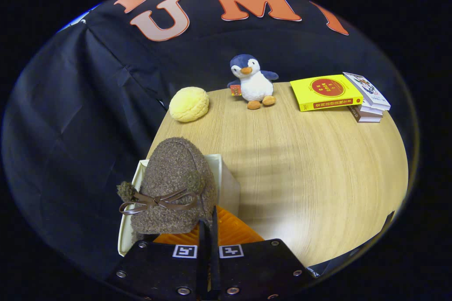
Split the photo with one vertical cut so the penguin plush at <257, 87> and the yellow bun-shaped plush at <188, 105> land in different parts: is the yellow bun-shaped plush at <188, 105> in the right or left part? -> Left
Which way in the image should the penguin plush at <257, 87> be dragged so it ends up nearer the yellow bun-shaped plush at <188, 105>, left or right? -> Left
